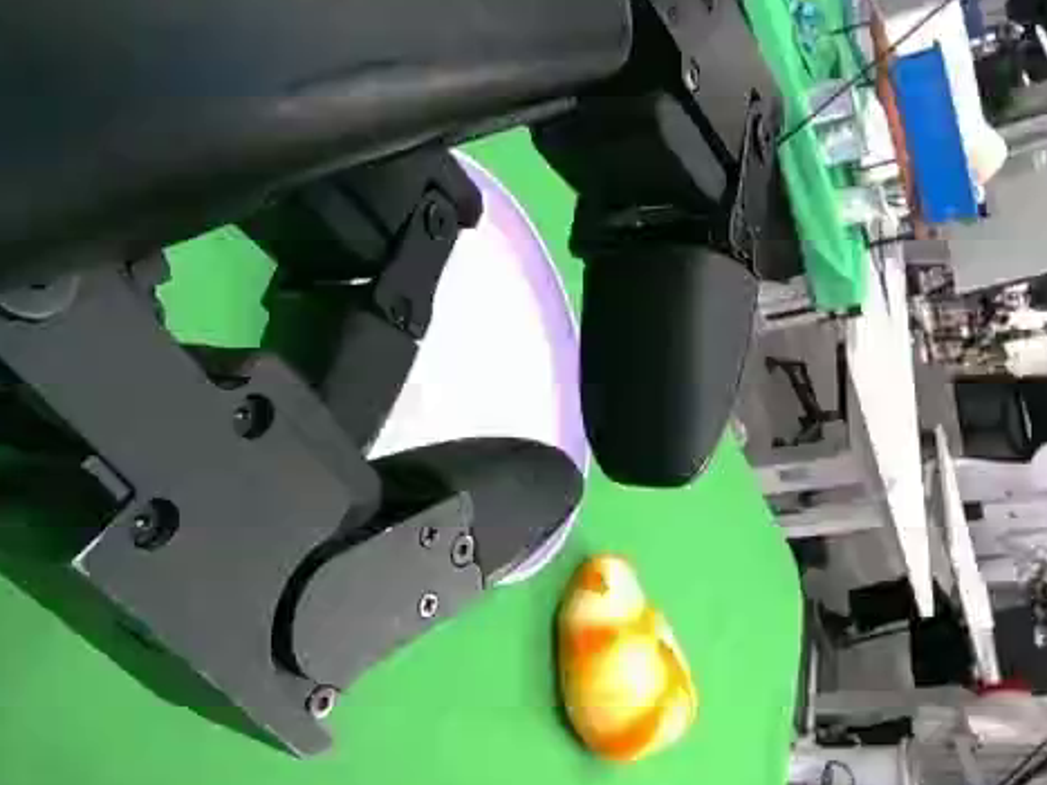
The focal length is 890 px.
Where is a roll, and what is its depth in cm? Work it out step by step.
Pixel: (622, 665)
Opposite edges: (571, 579), (656, 750)
Size in pixels = √((656 − 571)² + (750 − 579)²) = 191 px
True size ≈ 9.6 cm
Distance from the camera = focal length × true size ÷ size in pixels = 890 × 9.6 ÷ 191 = 44.7 cm
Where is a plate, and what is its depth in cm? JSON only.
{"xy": [507, 326], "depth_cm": 45.6}
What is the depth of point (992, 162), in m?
1.190
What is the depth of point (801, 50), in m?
1.100
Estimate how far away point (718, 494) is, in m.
0.734
